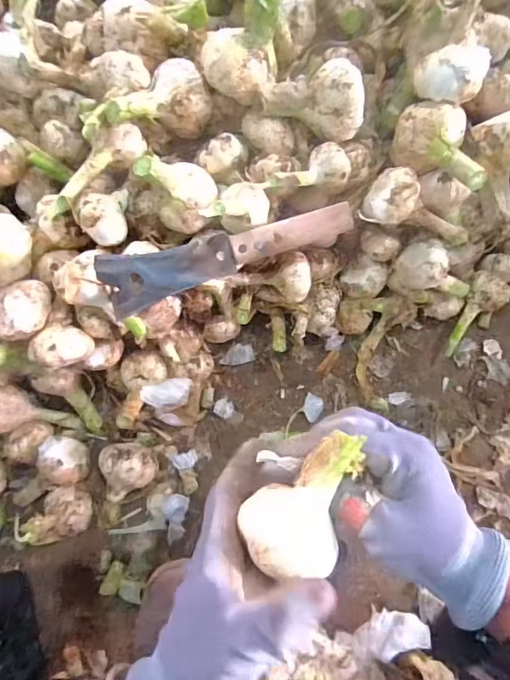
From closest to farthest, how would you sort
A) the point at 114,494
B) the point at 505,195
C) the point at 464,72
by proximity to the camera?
the point at 464,72 < the point at 505,195 < the point at 114,494

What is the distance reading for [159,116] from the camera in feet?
1.340

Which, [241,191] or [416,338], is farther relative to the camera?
[416,338]

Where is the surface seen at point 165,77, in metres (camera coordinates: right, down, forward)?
(-0.084, -0.246, 0.411)

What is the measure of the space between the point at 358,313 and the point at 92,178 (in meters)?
0.305

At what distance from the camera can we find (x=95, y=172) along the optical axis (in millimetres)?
404

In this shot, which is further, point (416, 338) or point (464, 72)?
point (416, 338)

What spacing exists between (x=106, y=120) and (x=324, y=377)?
351mm

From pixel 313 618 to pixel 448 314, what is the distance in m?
0.383

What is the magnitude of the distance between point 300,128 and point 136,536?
0.478m

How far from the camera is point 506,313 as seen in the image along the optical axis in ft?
1.693

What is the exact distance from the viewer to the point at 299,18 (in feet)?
1.376

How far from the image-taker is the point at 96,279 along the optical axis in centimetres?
38.5

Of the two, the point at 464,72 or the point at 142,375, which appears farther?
the point at 142,375

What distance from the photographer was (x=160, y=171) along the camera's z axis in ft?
1.178

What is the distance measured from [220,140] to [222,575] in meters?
0.359

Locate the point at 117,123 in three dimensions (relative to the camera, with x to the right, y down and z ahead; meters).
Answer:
(-0.124, -0.196, 0.397)

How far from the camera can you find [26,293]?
16.07 inches

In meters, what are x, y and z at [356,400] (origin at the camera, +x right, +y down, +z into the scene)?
(0.120, 0.072, 0.521)

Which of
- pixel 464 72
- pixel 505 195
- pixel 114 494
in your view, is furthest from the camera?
pixel 114 494

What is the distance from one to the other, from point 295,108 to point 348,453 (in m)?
0.321

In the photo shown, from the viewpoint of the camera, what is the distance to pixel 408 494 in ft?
0.820

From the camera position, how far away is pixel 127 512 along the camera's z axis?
0.507 metres
